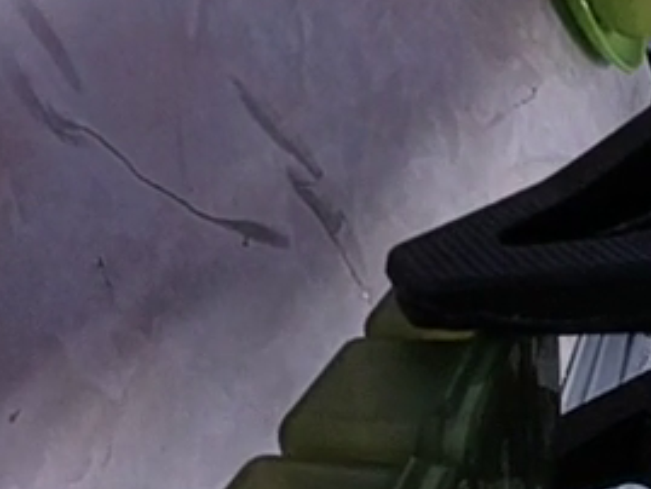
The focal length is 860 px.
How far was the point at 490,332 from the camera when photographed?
0.11 metres

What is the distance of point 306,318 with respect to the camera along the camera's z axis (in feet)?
0.76

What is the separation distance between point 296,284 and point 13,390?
93mm

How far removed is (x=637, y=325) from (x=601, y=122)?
38.7cm

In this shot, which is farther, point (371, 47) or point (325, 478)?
point (371, 47)

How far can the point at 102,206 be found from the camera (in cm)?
18.4

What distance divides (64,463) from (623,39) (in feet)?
1.37

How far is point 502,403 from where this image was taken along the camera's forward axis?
104mm

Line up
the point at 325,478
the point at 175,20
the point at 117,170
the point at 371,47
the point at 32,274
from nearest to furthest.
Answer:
the point at 325,478, the point at 32,274, the point at 117,170, the point at 175,20, the point at 371,47

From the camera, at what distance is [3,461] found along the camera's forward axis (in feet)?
0.50

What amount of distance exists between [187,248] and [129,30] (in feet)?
0.18

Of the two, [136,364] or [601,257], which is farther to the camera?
[136,364]

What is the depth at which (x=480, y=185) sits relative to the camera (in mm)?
329

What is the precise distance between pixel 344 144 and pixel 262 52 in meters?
0.04

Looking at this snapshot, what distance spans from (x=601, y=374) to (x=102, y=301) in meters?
0.28

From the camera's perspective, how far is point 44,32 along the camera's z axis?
0.18m

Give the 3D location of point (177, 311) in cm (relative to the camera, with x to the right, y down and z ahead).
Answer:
(-3.4, 1.5, 19.6)

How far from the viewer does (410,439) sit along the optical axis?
90 millimetres

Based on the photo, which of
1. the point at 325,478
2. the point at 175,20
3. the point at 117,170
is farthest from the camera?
the point at 175,20

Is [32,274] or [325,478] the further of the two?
[32,274]

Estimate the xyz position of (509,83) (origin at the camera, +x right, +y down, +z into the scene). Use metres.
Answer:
(0.082, -0.072, 0.372)

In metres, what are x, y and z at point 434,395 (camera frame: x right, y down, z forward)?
(0.012, 0.017, 0.097)

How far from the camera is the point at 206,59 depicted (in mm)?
218
